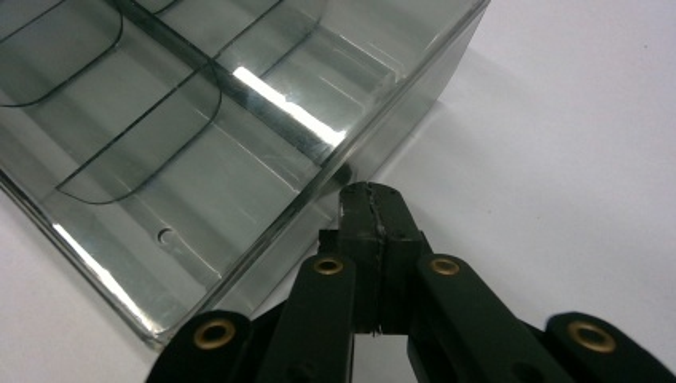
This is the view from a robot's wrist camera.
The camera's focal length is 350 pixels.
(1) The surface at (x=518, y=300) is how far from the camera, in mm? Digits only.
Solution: 114
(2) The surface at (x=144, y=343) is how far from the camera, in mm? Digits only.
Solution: 108
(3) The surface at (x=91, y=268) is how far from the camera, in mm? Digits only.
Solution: 116
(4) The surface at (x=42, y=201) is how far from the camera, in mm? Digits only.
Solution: 125
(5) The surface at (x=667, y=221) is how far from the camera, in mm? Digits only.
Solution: 124
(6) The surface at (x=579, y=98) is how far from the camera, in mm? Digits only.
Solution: 142
